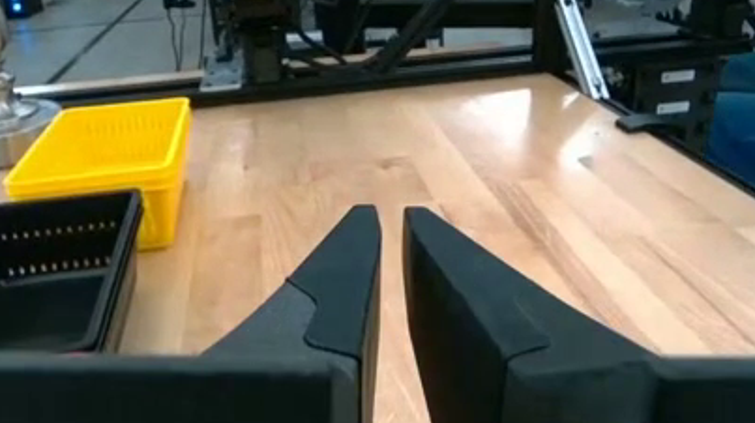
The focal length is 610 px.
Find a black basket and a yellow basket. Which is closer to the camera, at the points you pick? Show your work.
Black basket: at (21, 279), depth ≈ 39.7 cm
Yellow basket: at (109, 146), depth ≈ 54.3 cm
Depths: 39.7 < 54.3
Closer to the camera: black basket
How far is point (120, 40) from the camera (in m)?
4.70
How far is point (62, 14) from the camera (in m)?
5.40
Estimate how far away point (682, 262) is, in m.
0.39
